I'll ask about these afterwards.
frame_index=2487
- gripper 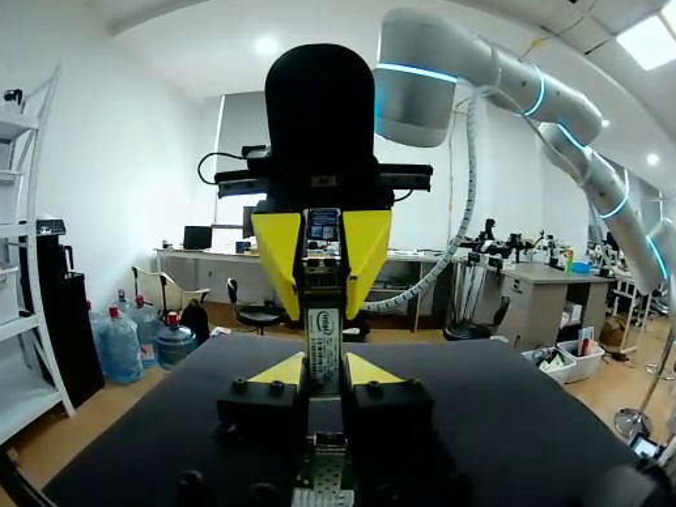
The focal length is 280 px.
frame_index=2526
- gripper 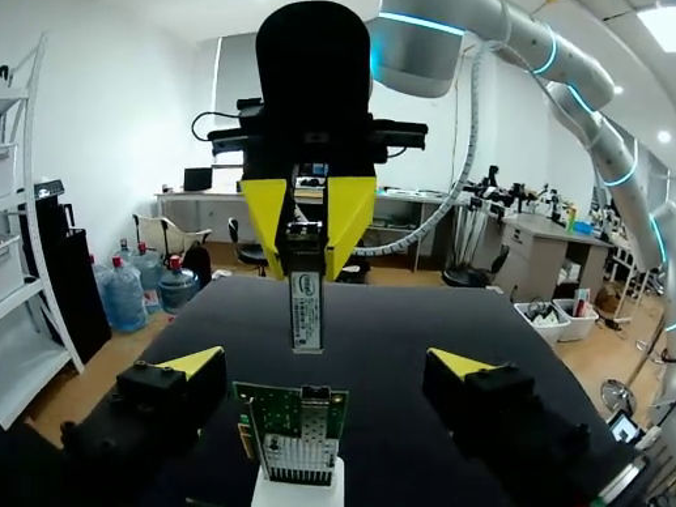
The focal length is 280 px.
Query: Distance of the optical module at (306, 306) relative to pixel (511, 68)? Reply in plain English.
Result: The real-world distance between pixel (511, 68) and the optical module at (306, 306) is approximately 3.55 m.
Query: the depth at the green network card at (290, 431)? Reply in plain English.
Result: The distance between the lens and the green network card at (290, 431) is 0.15 m.
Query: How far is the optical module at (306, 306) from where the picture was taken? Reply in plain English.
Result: The optical module at (306, 306) lies at roughly 0.12 m from the camera.
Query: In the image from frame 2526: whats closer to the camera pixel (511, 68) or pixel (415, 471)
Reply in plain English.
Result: Of pixel (511, 68) and pixel (415, 471), the shallower in depth is pixel (415, 471).
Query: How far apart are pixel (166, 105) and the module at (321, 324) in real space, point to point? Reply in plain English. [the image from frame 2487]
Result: A string stretched from pixel (166, 105) to the module at (321, 324) would measure 3.00 m.
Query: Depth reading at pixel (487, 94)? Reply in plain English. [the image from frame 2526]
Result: Pixel (487, 94) appears at a camera distance of 2.34 m.
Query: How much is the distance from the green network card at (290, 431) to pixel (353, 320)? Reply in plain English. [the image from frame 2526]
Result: Measured point to point, the green network card at (290, 431) and pixel (353, 320) are 0.33 m apart.
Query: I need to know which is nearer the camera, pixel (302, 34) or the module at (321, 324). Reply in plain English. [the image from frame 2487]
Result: Pixel (302, 34) and the module at (321, 324) differ in depth, and the closer of them is the module at (321, 324).
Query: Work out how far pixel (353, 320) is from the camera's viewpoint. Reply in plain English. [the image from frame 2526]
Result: The scene depth at pixel (353, 320) is 0.47 m.
